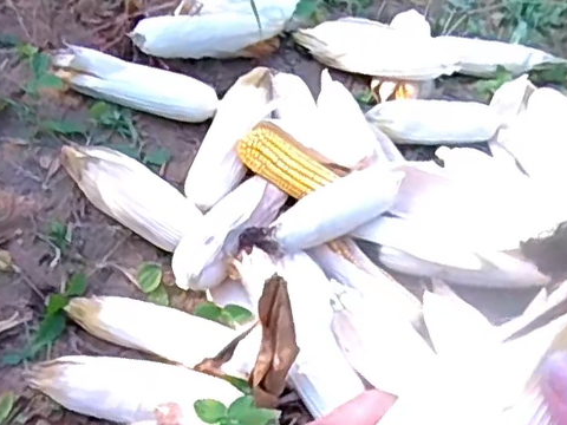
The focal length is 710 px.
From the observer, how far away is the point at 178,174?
928 millimetres

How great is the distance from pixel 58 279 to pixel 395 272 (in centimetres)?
38.4

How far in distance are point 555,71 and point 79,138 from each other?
70.9 cm

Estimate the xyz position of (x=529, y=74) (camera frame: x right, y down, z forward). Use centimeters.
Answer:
(36.2, -20.3, 106.1)

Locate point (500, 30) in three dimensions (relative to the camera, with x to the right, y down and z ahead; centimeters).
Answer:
(35.5, -29.9, 117.9)

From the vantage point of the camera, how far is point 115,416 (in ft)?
2.240

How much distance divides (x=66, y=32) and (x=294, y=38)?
1.120ft

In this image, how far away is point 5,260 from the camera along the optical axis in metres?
0.808

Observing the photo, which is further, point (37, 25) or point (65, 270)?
point (37, 25)

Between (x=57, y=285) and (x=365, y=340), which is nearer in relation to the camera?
(x=365, y=340)

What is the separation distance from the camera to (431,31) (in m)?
1.115

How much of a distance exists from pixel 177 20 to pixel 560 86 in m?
0.586

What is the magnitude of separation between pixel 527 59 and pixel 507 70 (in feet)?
0.127

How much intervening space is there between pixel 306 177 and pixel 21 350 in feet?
1.237

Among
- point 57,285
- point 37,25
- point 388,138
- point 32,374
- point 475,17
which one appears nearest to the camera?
point 32,374

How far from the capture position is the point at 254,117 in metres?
0.900

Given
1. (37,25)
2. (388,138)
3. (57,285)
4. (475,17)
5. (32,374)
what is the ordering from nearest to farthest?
(32,374)
(57,285)
(388,138)
(37,25)
(475,17)

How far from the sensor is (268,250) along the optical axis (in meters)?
0.731

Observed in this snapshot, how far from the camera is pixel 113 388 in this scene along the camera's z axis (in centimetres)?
68.6

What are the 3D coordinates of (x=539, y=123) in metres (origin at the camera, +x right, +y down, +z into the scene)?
(0.363, -0.127, 1.026)

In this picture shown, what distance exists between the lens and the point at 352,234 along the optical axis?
2.679 feet

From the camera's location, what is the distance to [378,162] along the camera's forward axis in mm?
868

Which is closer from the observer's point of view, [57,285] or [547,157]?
[57,285]
